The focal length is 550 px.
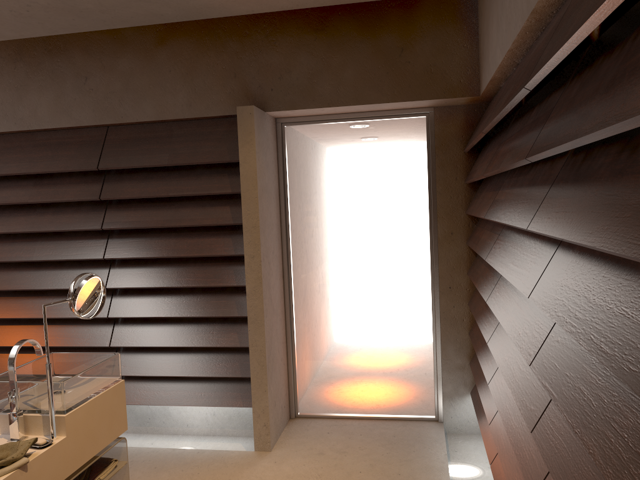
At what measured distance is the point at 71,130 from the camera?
3.67m

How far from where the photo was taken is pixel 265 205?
330cm

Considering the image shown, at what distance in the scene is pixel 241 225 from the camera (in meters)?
3.45

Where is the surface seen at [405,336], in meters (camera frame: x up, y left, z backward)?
(-0.62, -0.56, -3.59)

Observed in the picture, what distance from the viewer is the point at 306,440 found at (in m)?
3.38

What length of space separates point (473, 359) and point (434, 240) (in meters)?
0.78

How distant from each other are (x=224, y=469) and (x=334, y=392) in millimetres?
932

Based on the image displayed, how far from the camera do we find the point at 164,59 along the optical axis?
3.44 m

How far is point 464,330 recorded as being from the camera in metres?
3.49

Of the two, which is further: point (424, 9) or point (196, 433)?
point (196, 433)

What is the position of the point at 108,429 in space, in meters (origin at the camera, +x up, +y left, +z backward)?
(-0.80, 0.89, -2.34)

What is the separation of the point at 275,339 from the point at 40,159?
1928 millimetres

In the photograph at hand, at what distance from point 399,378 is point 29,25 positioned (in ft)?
10.0

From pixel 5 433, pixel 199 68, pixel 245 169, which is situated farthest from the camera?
pixel 199 68

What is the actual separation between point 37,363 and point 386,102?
88.8 inches

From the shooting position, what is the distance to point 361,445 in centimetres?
327

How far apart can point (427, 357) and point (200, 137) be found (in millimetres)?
2009

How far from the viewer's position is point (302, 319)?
12.1 feet

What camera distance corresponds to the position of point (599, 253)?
1.18m

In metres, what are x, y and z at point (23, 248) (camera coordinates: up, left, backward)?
(-0.06, 1.96, -3.67)

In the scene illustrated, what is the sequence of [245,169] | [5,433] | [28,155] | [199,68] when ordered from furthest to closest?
[28,155] → [199,68] → [245,169] → [5,433]

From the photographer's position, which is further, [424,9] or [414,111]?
[414,111]

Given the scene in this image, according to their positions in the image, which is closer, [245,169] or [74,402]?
[74,402]
